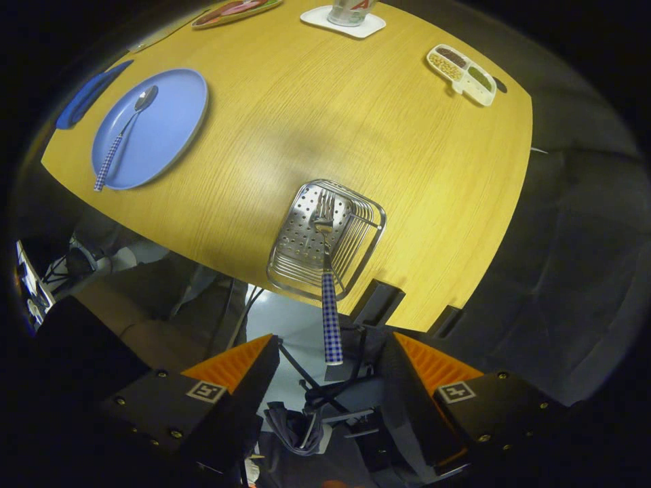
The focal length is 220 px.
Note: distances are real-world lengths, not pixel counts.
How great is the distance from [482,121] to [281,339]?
1294 millimetres

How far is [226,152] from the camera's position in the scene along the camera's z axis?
0.747 ft

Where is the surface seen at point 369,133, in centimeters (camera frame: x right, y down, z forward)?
(5.2, -15.9, 24.2)

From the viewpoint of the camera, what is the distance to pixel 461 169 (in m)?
0.266

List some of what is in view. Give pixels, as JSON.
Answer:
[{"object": "glass", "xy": [342, 20]}, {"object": "blue plate", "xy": [169, 129]}, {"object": "white divided dish", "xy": [461, 73]}, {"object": "wire cutlery holder", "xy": [374, 234]}, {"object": "fork", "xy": [331, 308]}, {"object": "spoon", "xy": [125, 131]}]

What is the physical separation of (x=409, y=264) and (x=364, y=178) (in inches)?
5.85

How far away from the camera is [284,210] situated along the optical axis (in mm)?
258

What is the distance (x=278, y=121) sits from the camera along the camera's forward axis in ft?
0.739

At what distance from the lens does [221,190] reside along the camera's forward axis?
240 mm

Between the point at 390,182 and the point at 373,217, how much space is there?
0.057m

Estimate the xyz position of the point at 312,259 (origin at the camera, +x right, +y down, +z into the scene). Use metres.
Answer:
(-0.017, 0.023, 0.276)

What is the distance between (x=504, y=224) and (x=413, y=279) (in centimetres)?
21.5

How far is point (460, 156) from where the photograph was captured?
260 mm

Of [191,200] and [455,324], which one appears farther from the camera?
[455,324]

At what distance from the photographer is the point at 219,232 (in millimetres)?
254

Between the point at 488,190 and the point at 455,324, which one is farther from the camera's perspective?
the point at 455,324

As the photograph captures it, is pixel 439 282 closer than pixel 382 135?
No

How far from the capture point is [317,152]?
0.243m
